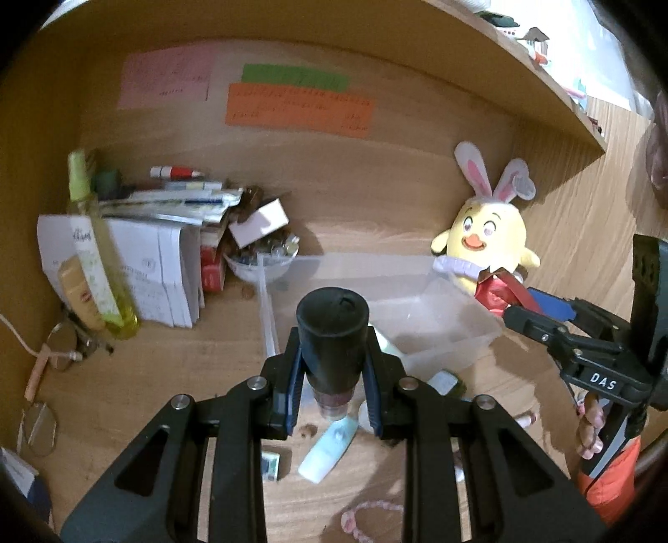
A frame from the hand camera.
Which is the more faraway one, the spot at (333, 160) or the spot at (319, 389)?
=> The spot at (333, 160) is further.
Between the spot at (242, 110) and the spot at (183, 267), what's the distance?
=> Just about 22.4 centimetres.
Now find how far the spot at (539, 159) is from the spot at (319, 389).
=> Looks like 53.0 centimetres.
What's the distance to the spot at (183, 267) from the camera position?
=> I'd say 22.5 centimetres.
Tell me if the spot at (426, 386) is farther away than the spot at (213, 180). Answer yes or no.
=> No
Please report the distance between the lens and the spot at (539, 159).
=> The camera is 33.7 centimetres from the spot at (539, 159).
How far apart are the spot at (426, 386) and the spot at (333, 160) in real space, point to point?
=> About 35.2 centimetres, straight-line.
